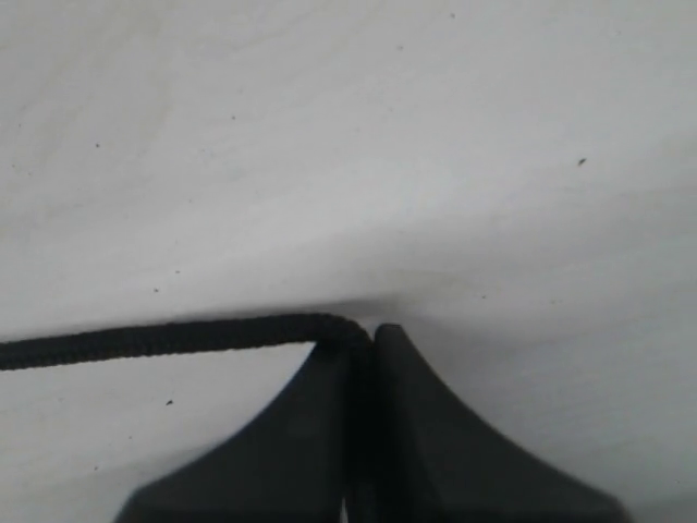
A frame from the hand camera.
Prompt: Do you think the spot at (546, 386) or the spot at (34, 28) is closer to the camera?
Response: the spot at (546, 386)

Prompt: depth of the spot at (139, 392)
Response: about 14.8 cm

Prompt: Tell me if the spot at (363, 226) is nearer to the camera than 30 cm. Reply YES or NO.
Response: YES

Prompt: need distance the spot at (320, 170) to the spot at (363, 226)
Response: about 1.9 cm

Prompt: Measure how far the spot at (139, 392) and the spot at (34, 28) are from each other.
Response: about 10.9 cm

